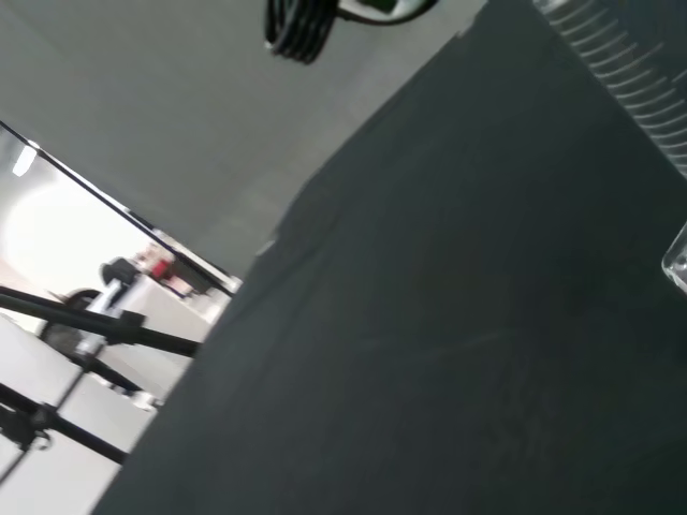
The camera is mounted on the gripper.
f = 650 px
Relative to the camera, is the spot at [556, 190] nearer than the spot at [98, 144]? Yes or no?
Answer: yes
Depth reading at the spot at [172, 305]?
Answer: 242.9 centimetres
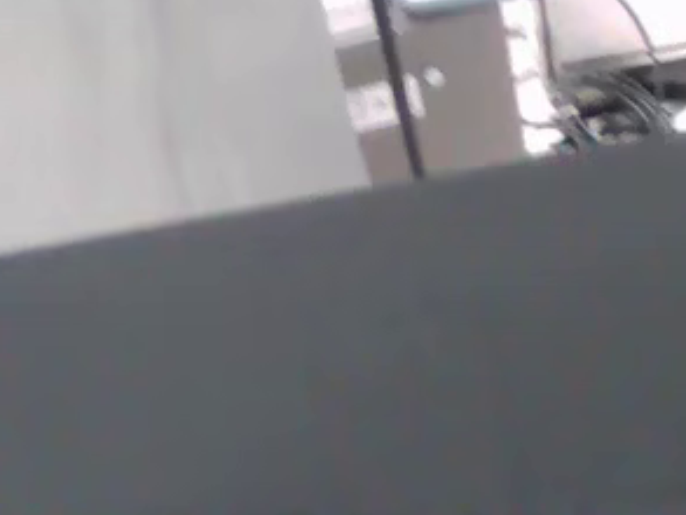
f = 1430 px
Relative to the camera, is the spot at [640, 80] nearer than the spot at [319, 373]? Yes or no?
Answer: no
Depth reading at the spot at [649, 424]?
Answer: 60.7 centimetres
